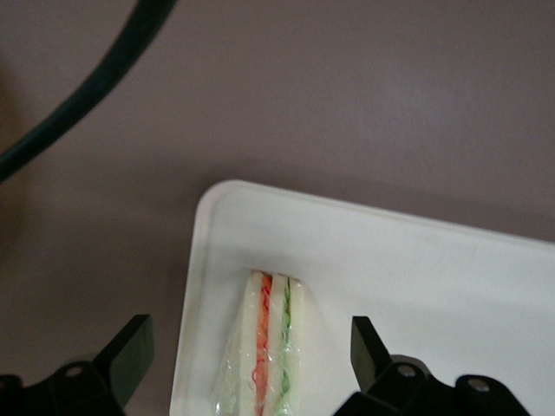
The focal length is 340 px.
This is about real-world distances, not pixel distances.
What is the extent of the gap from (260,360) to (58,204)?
0.738 ft

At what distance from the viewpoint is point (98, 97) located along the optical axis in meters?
0.276

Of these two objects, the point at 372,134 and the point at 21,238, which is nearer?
the point at 372,134

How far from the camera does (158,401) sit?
1.096 ft

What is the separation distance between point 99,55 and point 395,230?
0.924 ft

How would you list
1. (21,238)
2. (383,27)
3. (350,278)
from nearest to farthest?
(383,27), (350,278), (21,238)

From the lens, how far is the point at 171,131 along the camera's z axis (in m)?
0.279

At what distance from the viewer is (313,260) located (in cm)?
28.8

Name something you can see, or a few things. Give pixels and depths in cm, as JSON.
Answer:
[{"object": "sandwich", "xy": [268, 346], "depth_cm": 25.8}, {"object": "cream tray", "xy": [416, 277], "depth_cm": 28.3}]

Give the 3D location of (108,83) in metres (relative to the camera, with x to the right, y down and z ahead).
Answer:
(-0.139, -0.105, 0.272)

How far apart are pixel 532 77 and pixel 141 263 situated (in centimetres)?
35.1

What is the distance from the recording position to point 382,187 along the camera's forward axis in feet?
0.895

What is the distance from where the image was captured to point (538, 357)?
0.289 m

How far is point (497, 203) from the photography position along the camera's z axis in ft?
0.877

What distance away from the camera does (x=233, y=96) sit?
26.9 centimetres

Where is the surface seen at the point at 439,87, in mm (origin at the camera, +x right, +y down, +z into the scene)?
(121, -95, 255)

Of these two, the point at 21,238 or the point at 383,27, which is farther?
the point at 21,238

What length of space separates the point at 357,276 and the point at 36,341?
32.0 centimetres
